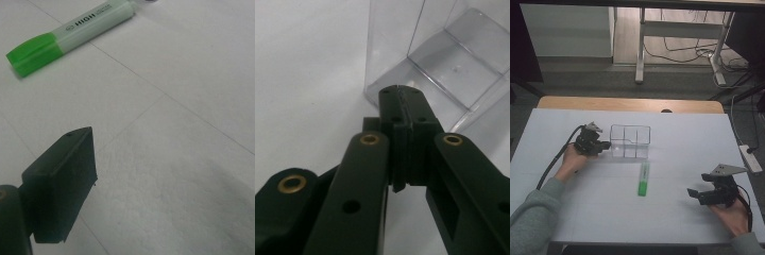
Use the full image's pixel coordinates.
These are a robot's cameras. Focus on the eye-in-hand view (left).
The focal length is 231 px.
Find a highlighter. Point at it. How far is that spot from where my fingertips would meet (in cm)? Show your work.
Where the fingertips would meet: pixel (176, 145), depth ≈ 11.2 cm
Highlighter: pixel (68, 35), depth ≈ 19.2 cm
Ahead = object depth − fingertip depth = 19.2 − 11.2 = 8.0 cm
Right of the fingertips ≈ -8.4 cm
Down from the fingertips ≈ -8.6 cm
Distance = √(ahead² + right² + down²) = √(8.0² + (-8.4)² + (-8.6)²) = 14.4 cm
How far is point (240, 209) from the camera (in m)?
0.120
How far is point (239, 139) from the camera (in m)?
0.140
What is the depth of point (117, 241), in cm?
11.8
